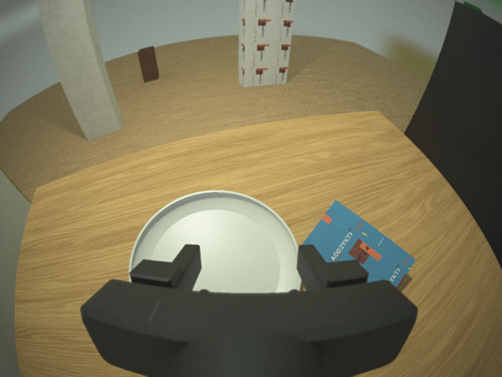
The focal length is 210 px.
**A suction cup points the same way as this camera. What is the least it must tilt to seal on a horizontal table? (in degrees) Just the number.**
38

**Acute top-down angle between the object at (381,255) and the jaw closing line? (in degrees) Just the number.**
43

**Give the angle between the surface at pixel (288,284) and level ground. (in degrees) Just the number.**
25

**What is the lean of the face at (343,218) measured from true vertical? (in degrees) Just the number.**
66

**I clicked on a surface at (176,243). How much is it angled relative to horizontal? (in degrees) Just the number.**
0

